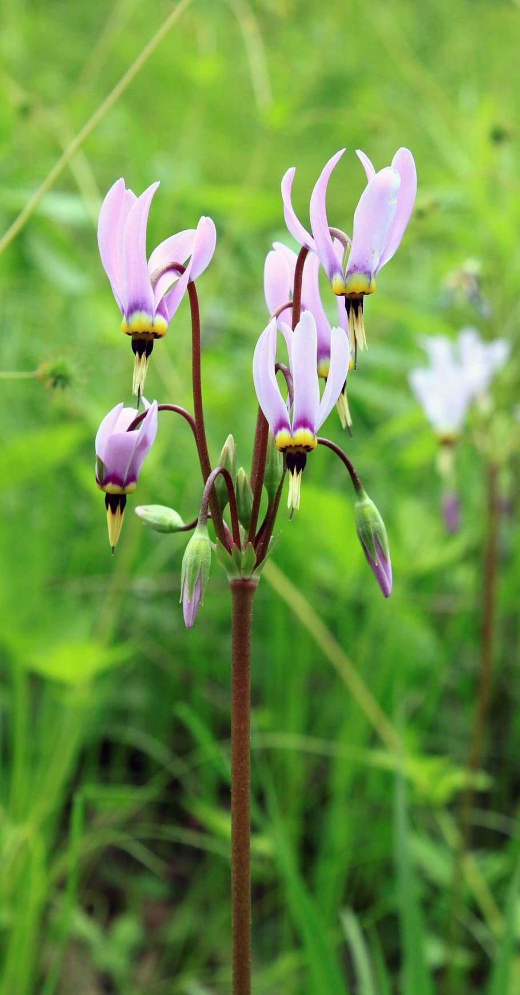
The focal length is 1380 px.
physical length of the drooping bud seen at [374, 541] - 1.8 centimeters
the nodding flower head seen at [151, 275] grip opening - 1.6 centimeters
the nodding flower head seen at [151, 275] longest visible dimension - 3.2 centimeters
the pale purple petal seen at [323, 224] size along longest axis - 2.0 centimeters
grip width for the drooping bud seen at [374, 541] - 0.4 centimeters
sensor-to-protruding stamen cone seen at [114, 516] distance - 22.5 centimeters
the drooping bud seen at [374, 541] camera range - 22.7 centimeters
